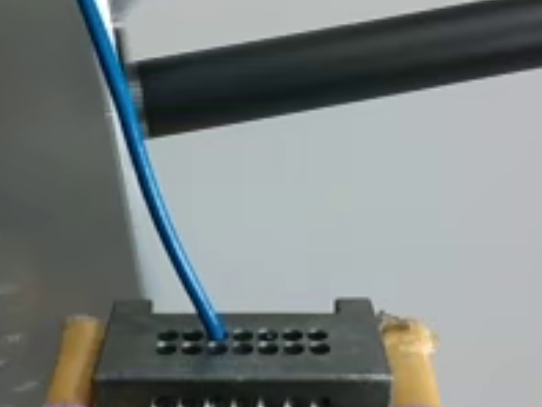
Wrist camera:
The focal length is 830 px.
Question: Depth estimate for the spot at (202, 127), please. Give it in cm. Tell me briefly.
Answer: Looks like 31.9 centimetres.

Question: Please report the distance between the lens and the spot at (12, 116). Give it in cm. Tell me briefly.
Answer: Around 27.4 centimetres.

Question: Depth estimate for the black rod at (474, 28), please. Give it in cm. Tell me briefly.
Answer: 32.7 centimetres from the camera.

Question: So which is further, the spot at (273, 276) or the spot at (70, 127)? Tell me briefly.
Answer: the spot at (273, 276)

